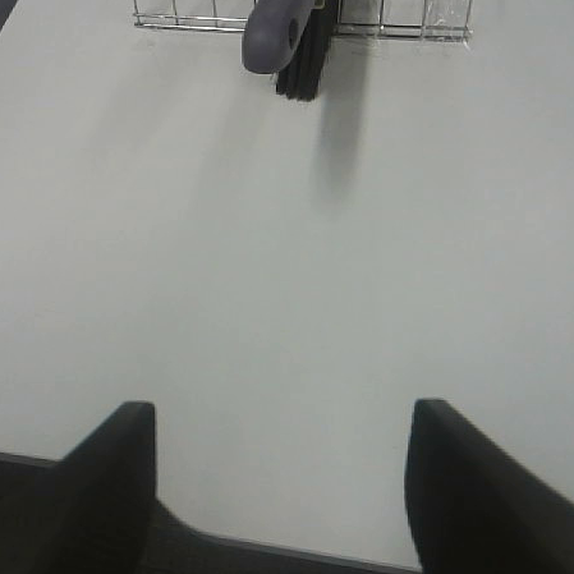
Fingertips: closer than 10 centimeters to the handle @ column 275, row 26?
nope
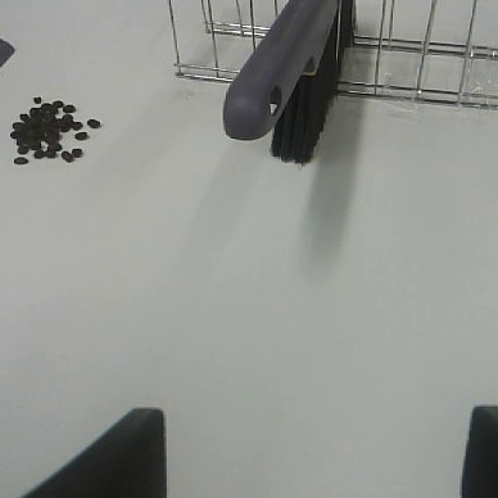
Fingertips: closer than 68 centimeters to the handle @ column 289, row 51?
yep
